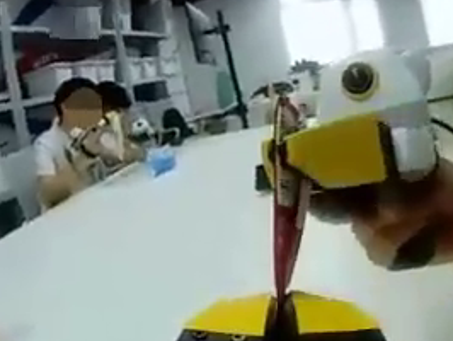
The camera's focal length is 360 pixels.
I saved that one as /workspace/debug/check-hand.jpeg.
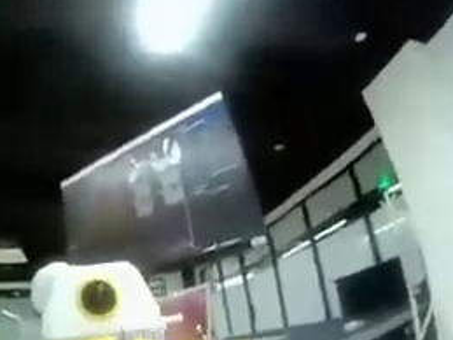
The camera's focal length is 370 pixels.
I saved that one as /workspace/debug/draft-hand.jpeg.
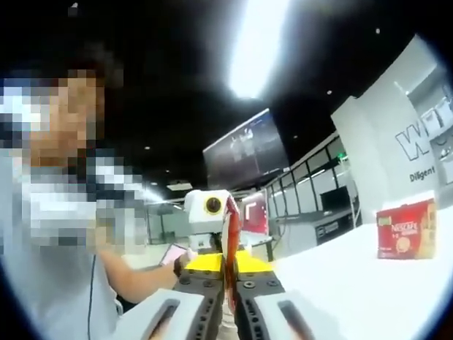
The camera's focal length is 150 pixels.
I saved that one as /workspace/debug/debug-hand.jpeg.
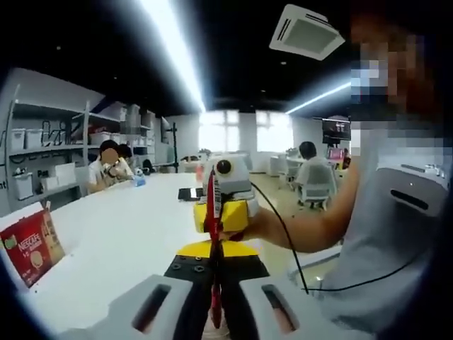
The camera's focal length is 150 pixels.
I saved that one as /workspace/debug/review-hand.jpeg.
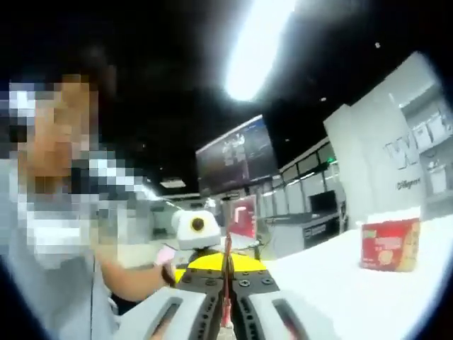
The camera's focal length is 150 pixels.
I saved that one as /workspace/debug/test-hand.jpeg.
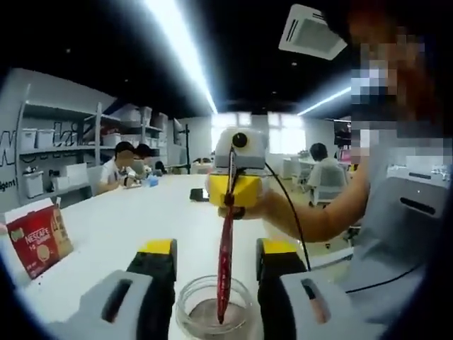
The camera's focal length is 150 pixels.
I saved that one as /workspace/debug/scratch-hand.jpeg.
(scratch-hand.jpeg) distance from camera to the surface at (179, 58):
7 feet
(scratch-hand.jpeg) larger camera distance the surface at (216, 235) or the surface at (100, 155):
the surface at (100, 155)
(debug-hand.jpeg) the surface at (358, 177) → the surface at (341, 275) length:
8 feet
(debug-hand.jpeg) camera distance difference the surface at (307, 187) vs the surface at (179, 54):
10 feet
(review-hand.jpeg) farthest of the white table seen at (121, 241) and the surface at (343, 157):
the surface at (343, 157)
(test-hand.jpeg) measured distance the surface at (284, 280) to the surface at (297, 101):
8 feet
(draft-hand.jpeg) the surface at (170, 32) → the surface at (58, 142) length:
4 feet
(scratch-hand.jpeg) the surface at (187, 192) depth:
4 feet
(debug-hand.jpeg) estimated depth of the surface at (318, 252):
2 feet
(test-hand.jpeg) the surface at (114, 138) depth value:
7 feet
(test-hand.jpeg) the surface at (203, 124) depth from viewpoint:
8 feet
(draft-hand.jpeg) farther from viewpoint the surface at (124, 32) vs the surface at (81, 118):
the surface at (81, 118)
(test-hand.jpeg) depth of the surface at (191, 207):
15 feet
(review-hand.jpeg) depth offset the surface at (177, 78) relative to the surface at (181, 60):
3 feet
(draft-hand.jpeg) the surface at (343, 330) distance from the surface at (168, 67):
7 feet
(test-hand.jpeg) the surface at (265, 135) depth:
2 feet
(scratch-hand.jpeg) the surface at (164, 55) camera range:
6 feet
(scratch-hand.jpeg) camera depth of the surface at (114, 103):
9 feet
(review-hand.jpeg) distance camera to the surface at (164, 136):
6 feet
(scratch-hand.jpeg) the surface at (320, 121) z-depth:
15 feet
